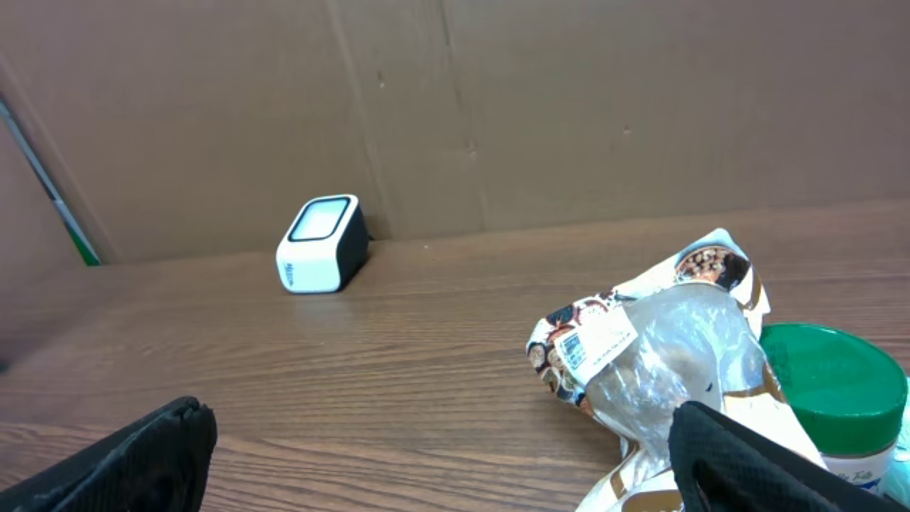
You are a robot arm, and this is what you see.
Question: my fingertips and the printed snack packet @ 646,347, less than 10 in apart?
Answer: yes

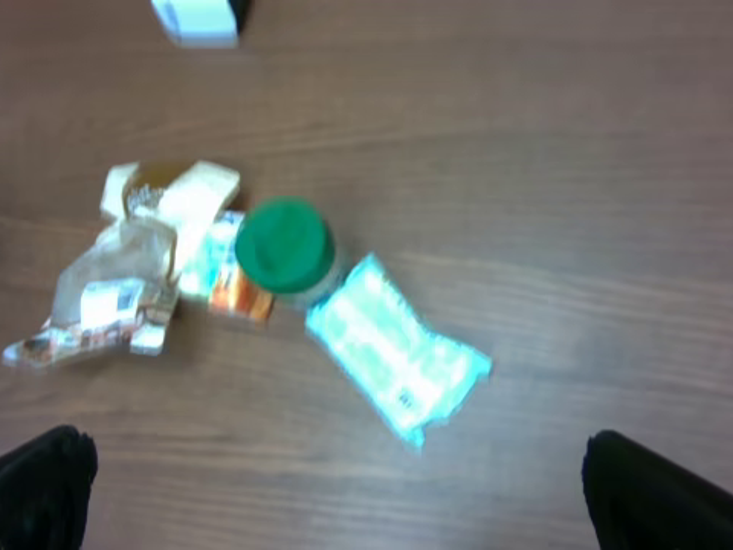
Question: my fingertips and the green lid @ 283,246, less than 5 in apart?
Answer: no

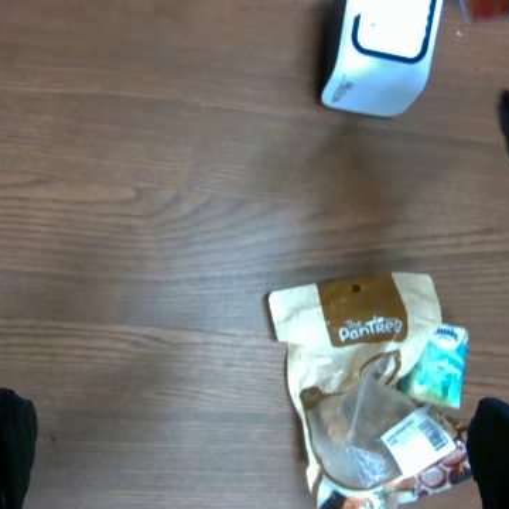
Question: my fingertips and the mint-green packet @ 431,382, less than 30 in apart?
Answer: yes

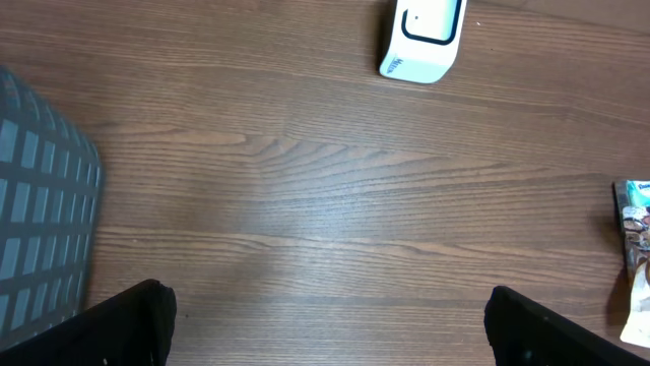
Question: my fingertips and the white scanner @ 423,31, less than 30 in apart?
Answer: yes

